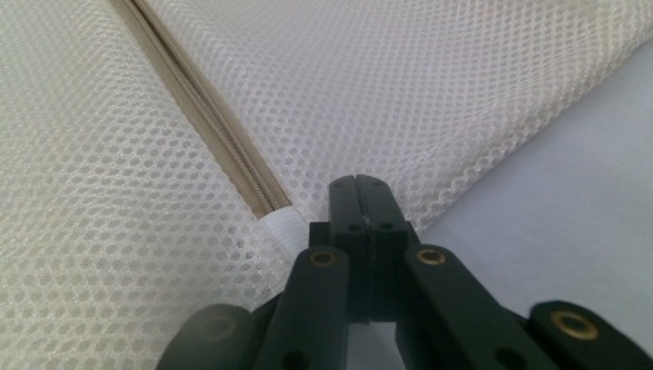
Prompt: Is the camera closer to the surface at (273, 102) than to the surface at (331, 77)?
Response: Yes

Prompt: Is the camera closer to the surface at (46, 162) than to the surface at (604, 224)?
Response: Yes

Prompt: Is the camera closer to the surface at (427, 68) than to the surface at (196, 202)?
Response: No

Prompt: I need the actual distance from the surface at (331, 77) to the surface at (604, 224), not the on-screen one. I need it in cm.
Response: 12.9 centimetres

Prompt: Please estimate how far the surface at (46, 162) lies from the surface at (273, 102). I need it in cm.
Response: 7.7 centimetres

